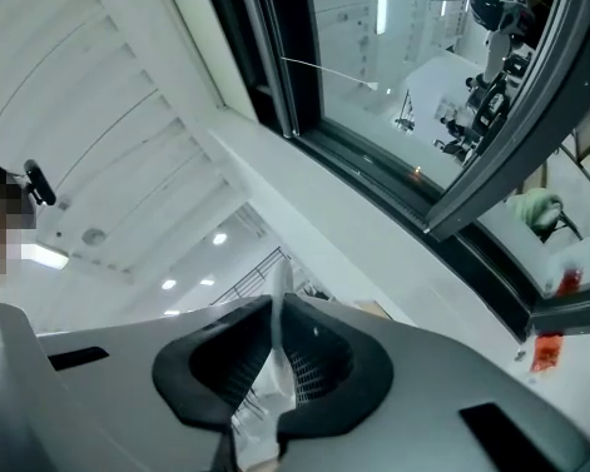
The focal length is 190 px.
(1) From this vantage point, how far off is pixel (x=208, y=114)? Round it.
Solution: 1.16 m
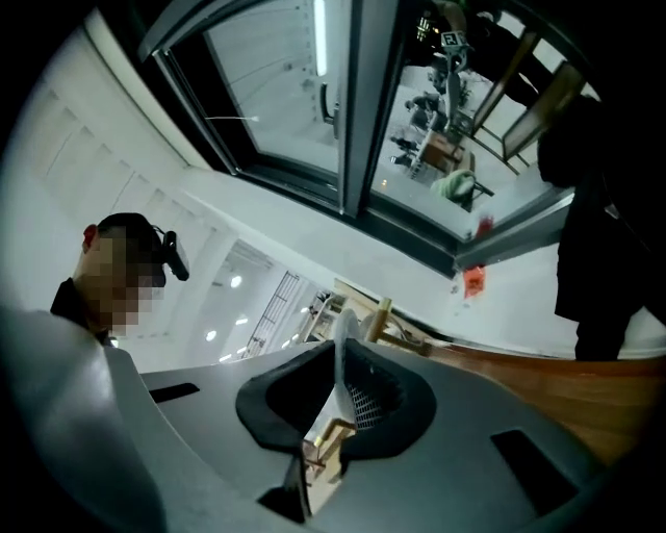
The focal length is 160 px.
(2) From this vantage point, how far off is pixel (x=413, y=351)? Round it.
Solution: 0.32 m
